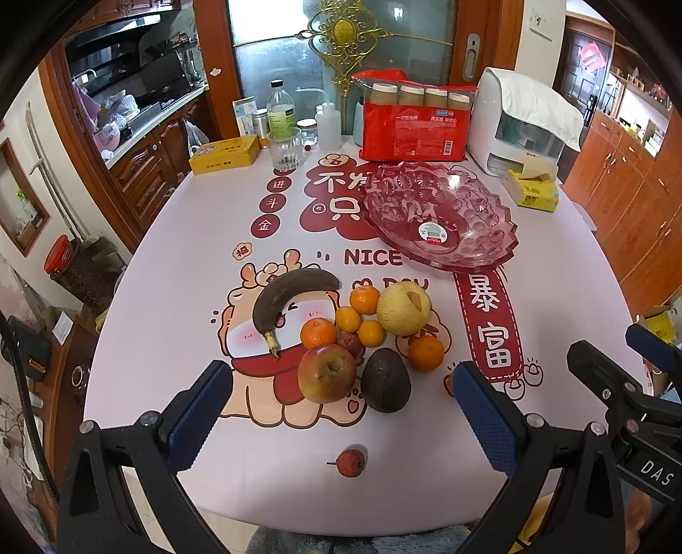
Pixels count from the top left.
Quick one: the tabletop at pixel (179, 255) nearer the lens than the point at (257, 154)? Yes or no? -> Yes.
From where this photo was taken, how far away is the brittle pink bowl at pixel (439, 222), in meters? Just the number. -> 0.461
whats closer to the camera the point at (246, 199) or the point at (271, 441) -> point at (271, 441)
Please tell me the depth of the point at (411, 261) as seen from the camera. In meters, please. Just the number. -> 0.410
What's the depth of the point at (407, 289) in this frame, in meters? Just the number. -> 0.310
